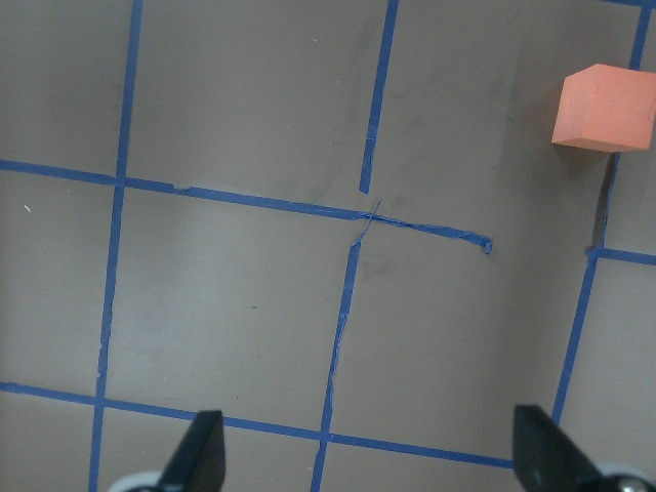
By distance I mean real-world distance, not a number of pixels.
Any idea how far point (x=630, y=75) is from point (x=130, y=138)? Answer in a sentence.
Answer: The direct distance between point (x=630, y=75) and point (x=130, y=138) works out to 45.8 centimeters.
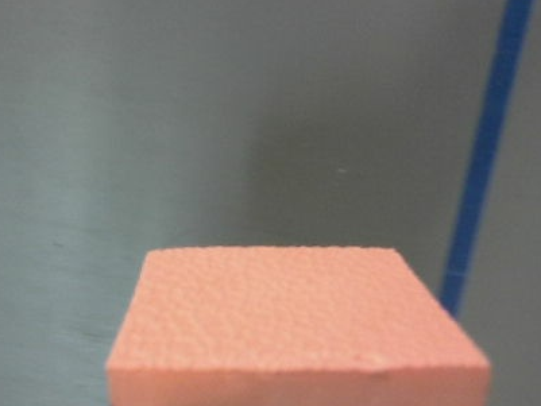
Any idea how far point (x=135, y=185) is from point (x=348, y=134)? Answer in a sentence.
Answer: The direct distance between point (x=135, y=185) and point (x=348, y=134) works out to 8.9 centimeters.
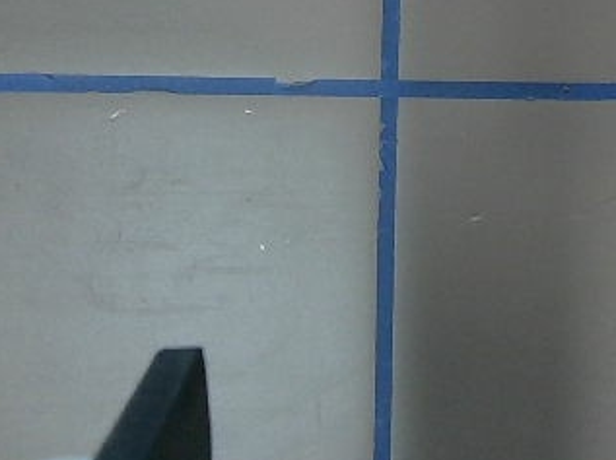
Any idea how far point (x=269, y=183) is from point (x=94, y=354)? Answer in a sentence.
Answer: The direct distance between point (x=269, y=183) and point (x=94, y=354) works out to 13.9 centimeters.
